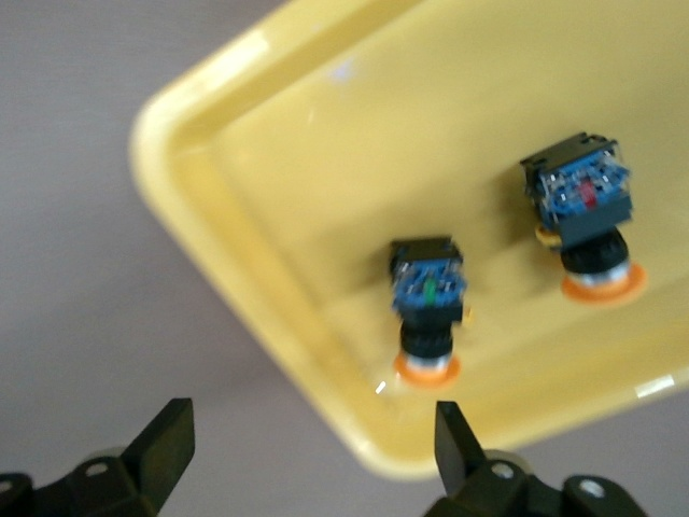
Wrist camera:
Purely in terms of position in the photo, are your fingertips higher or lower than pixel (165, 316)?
lower

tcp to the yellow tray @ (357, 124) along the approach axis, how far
4.9cm

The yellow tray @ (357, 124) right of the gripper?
yep

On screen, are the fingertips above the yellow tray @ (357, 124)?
nope

